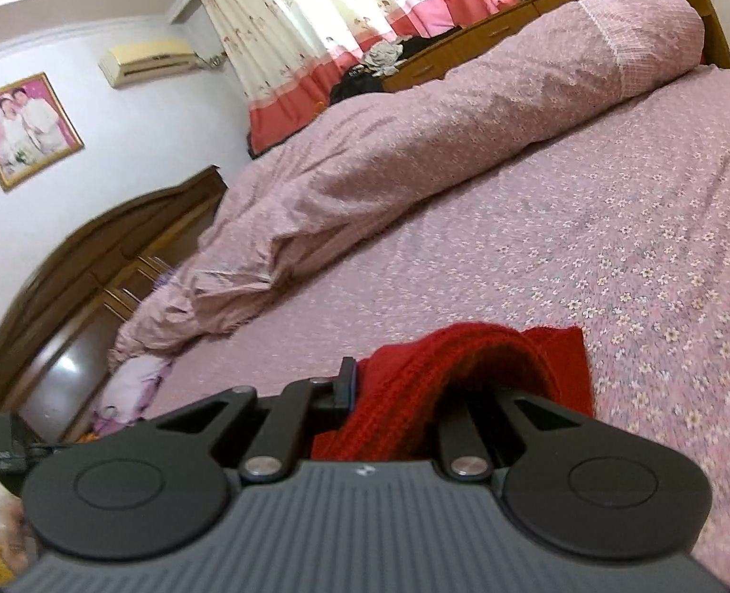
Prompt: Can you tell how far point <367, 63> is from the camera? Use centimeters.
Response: 213.2 cm

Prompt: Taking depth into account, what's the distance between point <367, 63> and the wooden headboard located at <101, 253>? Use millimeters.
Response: 2107 mm

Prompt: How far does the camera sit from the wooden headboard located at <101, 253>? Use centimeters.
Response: 133.4 cm

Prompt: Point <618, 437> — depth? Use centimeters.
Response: 5.6 cm

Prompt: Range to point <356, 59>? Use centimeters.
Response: 227.2 cm

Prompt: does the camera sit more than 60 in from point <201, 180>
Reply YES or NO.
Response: YES

